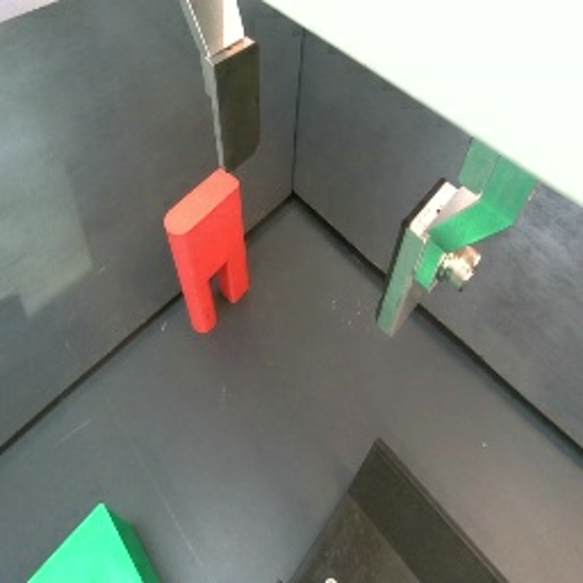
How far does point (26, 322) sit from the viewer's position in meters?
0.285

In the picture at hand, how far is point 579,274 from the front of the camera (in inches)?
10.83

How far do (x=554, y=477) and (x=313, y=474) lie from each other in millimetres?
189

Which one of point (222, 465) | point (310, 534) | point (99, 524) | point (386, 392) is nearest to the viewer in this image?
point (99, 524)

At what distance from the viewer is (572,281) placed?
27.7 cm

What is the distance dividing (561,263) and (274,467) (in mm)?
259

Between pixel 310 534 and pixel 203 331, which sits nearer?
pixel 310 534

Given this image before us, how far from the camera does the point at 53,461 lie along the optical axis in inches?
11.14

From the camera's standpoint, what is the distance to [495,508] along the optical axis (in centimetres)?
26.6

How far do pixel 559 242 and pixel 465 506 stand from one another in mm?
174

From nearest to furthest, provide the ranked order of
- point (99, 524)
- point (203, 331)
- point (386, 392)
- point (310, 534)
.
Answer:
point (99, 524)
point (310, 534)
point (386, 392)
point (203, 331)

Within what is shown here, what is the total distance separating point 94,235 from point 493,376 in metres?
0.364

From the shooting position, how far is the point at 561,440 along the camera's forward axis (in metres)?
0.290

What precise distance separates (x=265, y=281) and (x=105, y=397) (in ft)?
0.546

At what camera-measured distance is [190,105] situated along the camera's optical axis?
13.68 inches

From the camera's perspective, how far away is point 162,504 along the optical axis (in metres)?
0.268

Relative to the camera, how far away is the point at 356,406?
304 millimetres

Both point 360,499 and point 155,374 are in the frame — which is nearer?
point 360,499

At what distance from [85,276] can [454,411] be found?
0.328 metres

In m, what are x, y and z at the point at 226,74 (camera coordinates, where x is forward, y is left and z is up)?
(0.156, 0.026, 0.073)

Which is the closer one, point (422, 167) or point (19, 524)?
point (19, 524)

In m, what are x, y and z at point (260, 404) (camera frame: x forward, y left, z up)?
(0.305, 0.020, -0.071)

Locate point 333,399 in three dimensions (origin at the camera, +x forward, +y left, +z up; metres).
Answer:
(0.306, -0.042, -0.068)
